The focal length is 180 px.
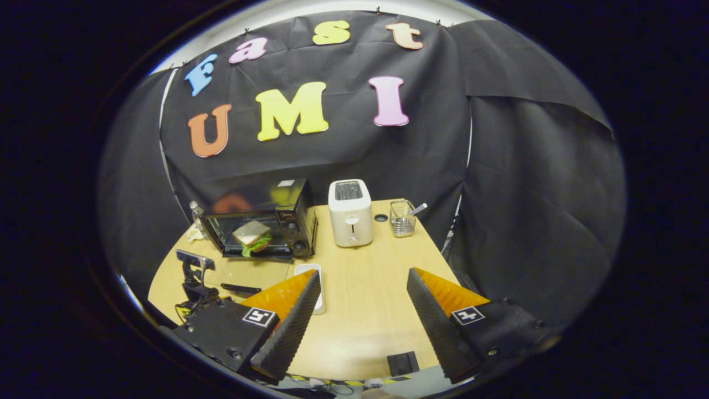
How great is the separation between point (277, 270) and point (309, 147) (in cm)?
61.8

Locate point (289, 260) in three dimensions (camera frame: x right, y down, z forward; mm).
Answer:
(-206, 195, 492)

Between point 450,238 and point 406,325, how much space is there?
95.4 centimetres

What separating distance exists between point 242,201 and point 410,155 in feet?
2.48

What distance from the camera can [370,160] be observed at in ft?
2.71

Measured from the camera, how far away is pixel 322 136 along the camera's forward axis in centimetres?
76.4

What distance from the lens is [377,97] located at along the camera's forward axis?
0.69 m

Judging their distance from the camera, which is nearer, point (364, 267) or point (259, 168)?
point (364, 267)

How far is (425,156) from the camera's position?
827mm

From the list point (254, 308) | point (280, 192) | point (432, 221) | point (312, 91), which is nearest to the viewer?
point (254, 308)

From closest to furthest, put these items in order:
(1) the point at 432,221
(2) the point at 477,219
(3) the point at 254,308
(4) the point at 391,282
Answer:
(3) the point at 254,308, (4) the point at 391,282, (2) the point at 477,219, (1) the point at 432,221

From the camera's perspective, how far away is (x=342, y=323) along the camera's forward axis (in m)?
0.31

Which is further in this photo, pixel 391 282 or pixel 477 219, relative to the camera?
pixel 477 219

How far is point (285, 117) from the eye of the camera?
70.6 cm

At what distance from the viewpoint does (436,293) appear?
95mm

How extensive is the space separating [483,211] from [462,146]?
1.316 feet

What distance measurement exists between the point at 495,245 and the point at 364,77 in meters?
1.10

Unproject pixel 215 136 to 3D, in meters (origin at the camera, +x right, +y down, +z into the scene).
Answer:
(-0.796, -0.430, 0.681)

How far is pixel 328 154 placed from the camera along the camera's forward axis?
0.80 meters

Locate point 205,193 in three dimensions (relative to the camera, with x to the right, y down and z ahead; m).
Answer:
(-0.958, -0.072, 0.809)

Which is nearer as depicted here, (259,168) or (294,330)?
(294,330)

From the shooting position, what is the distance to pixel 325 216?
73.2 cm

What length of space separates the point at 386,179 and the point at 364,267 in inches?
21.33
